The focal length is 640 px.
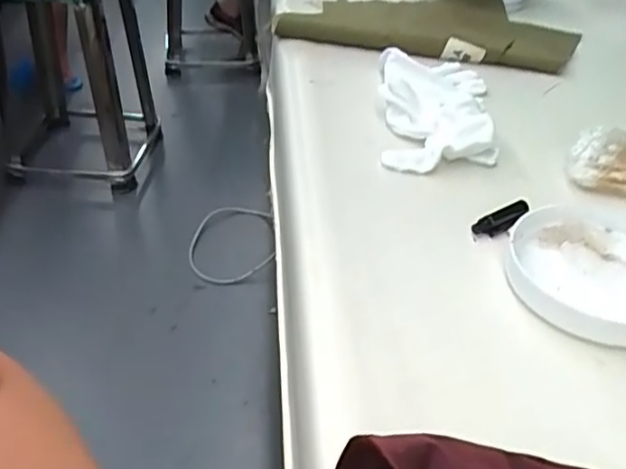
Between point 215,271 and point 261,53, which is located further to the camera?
point 261,53

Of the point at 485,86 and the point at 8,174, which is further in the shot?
the point at 8,174

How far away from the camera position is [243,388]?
4.068 feet

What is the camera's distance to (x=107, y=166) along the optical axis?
5.624 ft

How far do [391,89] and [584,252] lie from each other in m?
0.219

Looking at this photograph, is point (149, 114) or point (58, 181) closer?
point (58, 181)

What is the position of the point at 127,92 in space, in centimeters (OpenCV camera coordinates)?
(-62.6, -48.1, 217.3)

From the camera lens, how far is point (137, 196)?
1.768 metres

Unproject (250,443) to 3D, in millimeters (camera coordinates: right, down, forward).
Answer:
(-110, 370, 1136)

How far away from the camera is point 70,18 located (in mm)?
1777

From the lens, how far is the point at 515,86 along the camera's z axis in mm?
617

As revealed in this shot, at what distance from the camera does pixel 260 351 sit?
129.6 centimetres

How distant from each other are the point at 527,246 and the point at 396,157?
0.124 meters

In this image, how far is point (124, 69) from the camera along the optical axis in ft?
7.068

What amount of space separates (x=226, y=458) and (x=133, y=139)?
3.999 ft

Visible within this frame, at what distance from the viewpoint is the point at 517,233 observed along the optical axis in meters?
0.414

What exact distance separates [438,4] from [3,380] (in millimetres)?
705

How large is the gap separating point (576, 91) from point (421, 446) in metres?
0.522

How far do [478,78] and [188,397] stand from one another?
0.948 m

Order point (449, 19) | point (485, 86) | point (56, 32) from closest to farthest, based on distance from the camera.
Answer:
1. point (485, 86)
2. point (449, 19)
3. point (56, 32)

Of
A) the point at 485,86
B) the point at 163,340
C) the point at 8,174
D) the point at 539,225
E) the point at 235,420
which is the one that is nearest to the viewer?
the point at 539,225

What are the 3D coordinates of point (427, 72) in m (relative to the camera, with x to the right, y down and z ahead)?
(0.107, -0.151, 0.595)

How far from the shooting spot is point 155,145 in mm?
1878
